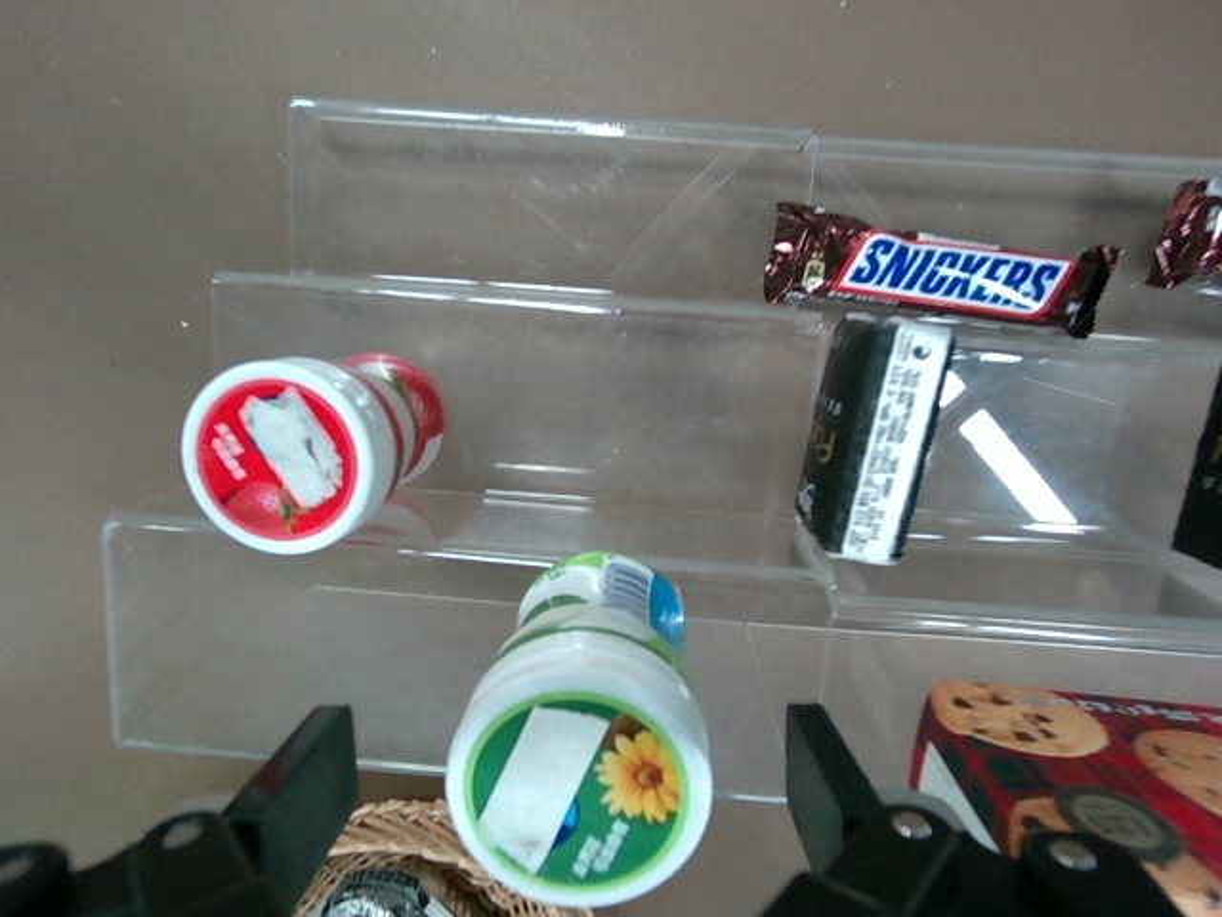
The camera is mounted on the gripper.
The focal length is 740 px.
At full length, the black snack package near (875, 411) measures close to 75 mm.
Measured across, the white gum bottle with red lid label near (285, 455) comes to 53 mm.
